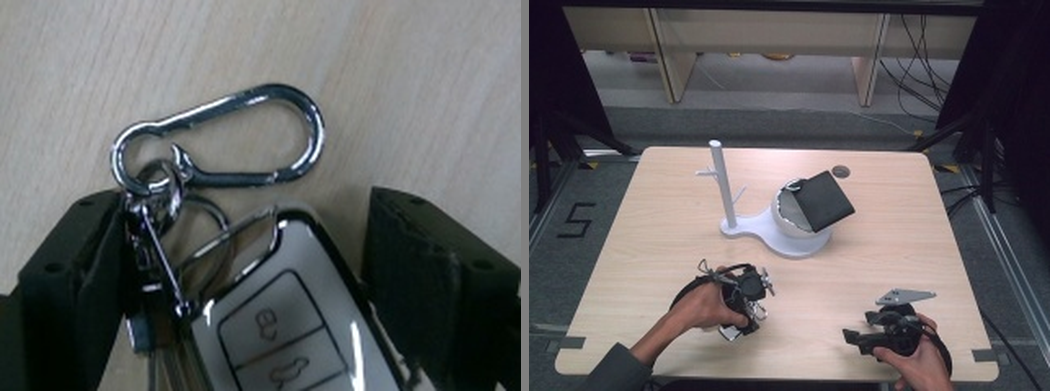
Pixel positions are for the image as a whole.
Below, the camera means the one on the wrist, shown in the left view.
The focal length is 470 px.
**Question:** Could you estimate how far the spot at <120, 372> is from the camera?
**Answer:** It's roughly 110 mm from the lens.

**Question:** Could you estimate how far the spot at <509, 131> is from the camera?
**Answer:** It's roughly 111 mm from the lens.

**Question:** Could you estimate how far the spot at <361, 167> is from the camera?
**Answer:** It's roughly 109 mm from the lens.

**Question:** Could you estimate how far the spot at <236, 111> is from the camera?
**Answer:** It's roughly 104 mm from the lens.

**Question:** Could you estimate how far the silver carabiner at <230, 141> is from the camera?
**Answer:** It's roughly 105 mm from the lens.

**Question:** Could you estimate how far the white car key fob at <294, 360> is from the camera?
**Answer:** It's roughly 94 mm from the lens.

